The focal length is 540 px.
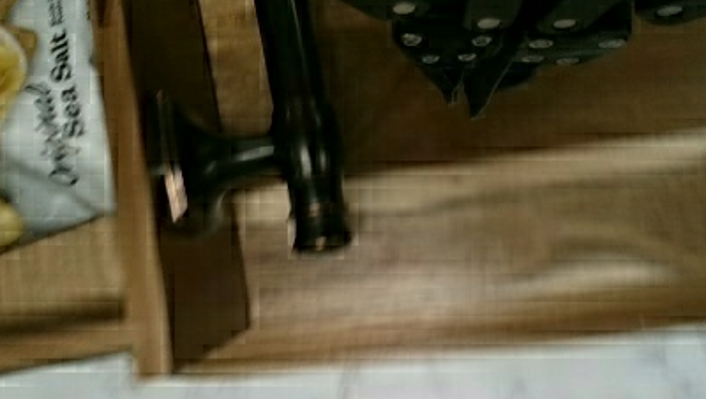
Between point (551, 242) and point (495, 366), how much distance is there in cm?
6.9

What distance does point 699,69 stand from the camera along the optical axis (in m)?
0.272

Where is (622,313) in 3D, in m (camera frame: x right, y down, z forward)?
(0.131, 0.055, 0.265)

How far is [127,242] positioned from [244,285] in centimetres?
10.3

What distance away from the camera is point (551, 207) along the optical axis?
0.896 feet

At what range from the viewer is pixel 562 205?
273mm

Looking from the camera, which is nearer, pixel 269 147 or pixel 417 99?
pixel 269 147

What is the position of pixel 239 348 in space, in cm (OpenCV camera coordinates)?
(-5.8, 7.5, 27.7)

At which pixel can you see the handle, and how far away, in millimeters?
(307,150), 210 millimeters

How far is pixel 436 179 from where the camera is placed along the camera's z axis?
27.8cm

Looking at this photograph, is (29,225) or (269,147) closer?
(269,147)

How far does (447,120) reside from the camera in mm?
279

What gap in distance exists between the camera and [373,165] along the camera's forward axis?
0.921 feet

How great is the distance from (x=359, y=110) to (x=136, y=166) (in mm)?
128

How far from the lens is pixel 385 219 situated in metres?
0.279

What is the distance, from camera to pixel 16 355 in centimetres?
19.3

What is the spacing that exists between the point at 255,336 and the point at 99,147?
0.387ft

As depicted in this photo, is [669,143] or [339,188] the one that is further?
[669,143]
